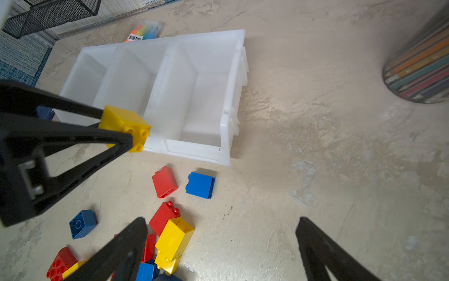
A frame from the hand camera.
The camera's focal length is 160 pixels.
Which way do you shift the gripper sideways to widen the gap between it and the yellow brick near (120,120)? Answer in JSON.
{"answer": "right"}
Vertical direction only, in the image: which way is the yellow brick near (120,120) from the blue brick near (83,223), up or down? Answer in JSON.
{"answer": "up"}
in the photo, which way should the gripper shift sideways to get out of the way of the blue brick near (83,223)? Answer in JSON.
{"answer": "right"}
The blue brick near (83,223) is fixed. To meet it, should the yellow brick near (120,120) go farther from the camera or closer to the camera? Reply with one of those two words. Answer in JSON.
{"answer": "farther"}
